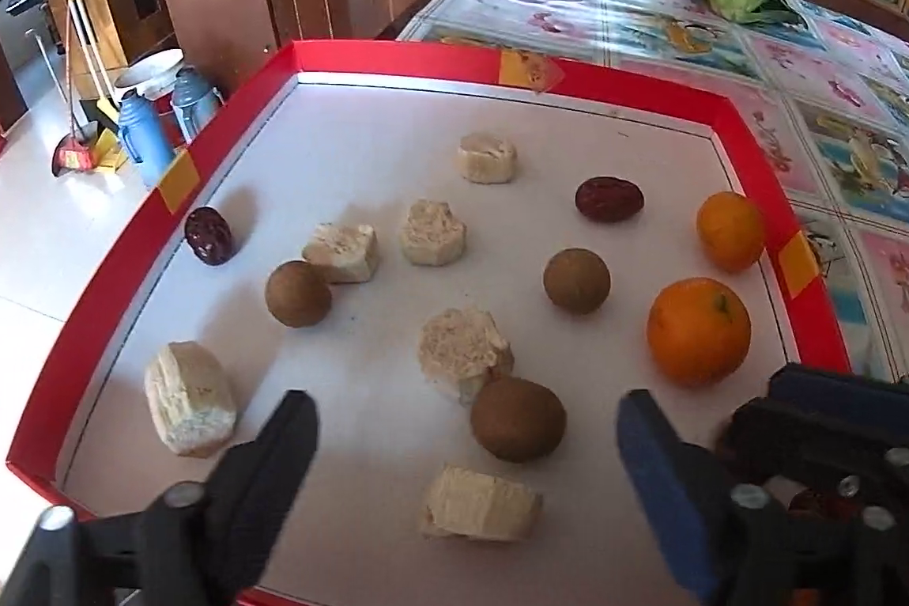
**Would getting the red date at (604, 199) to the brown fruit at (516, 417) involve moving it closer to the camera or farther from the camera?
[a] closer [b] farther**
[a] closer

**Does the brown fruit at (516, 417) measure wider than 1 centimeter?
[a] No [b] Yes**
[b] Yes

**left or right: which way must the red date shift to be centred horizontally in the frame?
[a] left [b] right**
[a] left

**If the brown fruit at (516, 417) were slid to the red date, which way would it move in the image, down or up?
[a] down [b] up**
[b] up

